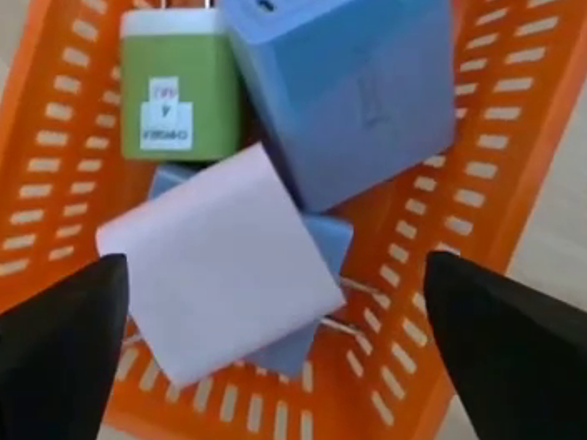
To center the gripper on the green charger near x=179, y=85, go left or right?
Left

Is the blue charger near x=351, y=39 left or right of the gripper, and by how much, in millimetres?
Right 13 millimetres

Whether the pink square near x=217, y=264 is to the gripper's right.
No

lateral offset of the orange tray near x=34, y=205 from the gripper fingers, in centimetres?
Left 5.7 centimetres

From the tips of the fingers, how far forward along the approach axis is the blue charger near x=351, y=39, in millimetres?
15 millimetres

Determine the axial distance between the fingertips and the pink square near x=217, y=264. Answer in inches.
0.5 inches

